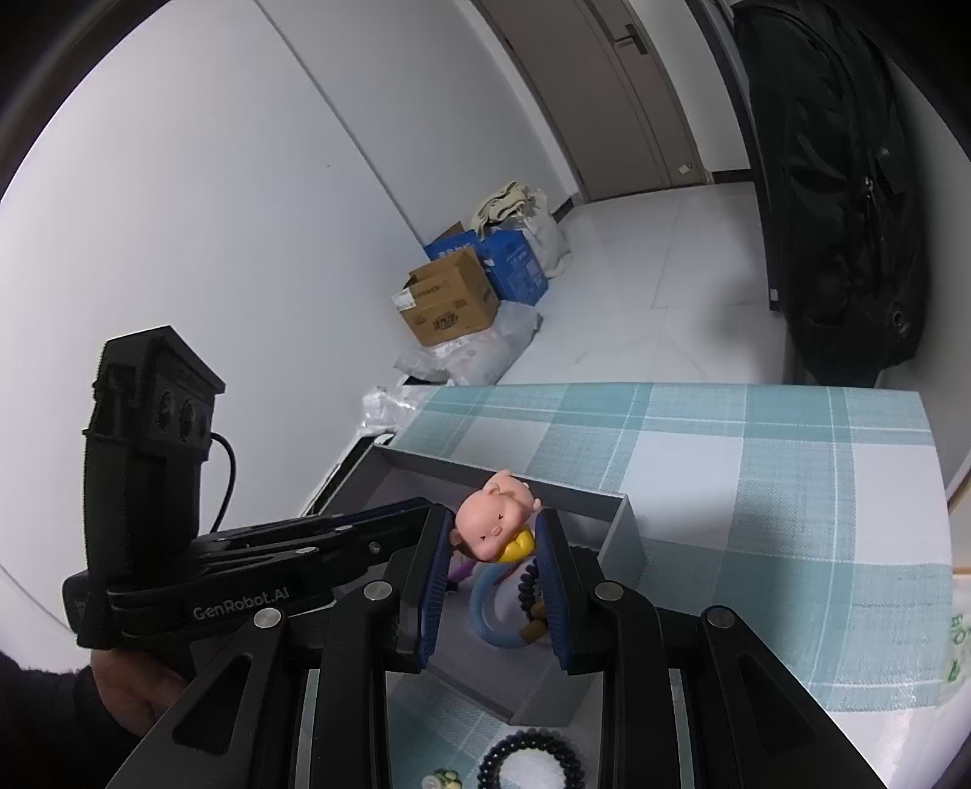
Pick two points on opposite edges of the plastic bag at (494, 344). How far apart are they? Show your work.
Physical size ≈ 42.7 cm
Edge pixels: (424, 379), (541, 321)
Size in the image = √((541 − 424)² + (379 − 321)²) = 131 px
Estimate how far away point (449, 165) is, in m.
1.33
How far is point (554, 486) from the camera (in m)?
0.16
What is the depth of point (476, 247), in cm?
116.3
